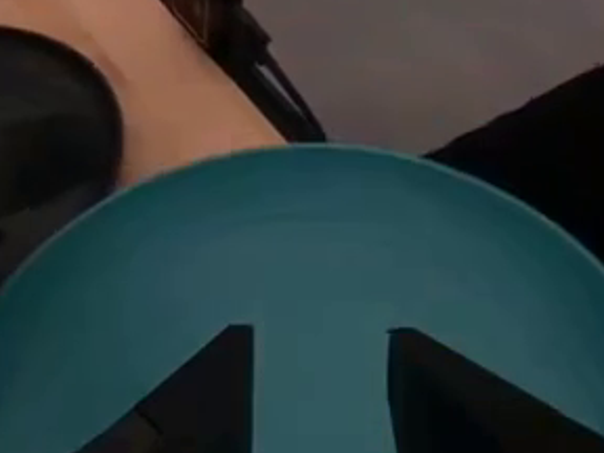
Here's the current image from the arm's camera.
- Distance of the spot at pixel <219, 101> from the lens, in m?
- 0.448 m.
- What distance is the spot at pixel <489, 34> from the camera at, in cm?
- 178.4 cm.
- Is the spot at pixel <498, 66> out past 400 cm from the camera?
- No.
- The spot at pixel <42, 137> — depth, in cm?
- 18.6 cm.
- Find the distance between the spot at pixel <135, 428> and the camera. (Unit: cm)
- 7.0 cm.
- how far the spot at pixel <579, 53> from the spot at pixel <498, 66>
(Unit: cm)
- 22.6 cm.
